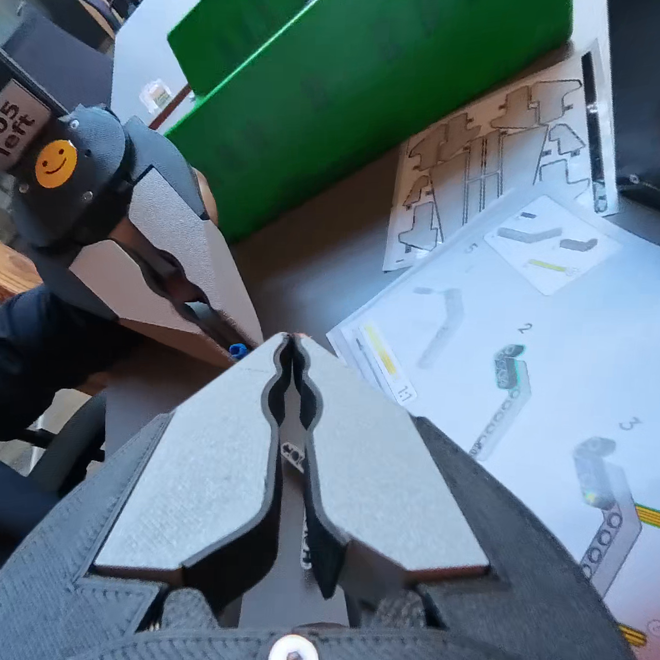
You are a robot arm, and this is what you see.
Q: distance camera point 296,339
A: Looks like 13 centimeters.
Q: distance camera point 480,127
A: Looks like 28 centimeters.
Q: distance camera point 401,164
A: Looks like 30 centimeters.
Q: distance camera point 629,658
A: Looks like 5 centimeters.
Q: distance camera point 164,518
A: Looks like 7 centimeters.
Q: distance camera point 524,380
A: Looks like 17 centimeters.
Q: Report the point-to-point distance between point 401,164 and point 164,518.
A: I'd say 28 centimeters.
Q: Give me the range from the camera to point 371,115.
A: 29 centimeters or so.
